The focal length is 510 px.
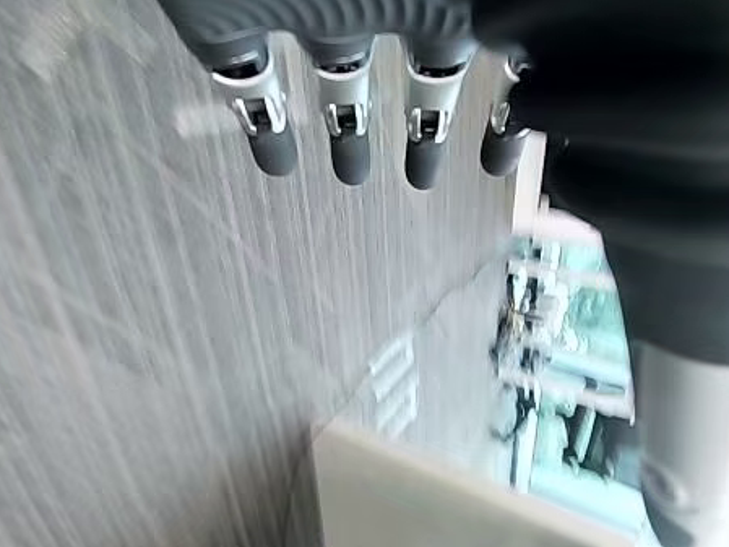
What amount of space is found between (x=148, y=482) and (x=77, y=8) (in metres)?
0.72

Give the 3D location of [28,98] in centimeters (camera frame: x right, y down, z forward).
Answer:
(-38.2, -20.1, 63.4)

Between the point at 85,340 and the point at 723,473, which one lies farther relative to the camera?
the point at 85,340

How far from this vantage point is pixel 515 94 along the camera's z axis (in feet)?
0.22

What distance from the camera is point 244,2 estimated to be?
8.8cm

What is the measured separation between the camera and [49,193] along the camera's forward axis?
2.216ft

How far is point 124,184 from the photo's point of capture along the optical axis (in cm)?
75.0

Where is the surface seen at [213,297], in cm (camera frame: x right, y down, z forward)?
(-26.4, 4.4, 92.9)

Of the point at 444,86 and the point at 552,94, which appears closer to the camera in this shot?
the point at 552,94

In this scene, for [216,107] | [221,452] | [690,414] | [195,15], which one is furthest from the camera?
[221,452]

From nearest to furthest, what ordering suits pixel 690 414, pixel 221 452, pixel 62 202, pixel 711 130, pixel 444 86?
pixel 711 130
pixel 690 414
pixel 444 86
pixel 62 202
pixel 221 452

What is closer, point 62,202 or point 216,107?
point 62,202

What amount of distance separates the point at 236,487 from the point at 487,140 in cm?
111.3

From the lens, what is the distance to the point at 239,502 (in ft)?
3.67

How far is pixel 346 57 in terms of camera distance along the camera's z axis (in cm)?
12.3

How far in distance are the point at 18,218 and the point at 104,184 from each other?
11.0 cm

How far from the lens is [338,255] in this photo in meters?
1.20

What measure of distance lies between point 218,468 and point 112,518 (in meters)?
0.21

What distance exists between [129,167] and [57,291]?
0.19m

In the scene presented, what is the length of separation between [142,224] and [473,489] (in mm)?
798

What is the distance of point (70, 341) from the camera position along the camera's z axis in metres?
0.74

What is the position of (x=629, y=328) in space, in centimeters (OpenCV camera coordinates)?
(3.8, 0.8, 6.8)

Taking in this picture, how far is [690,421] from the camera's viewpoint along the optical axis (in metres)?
0.07
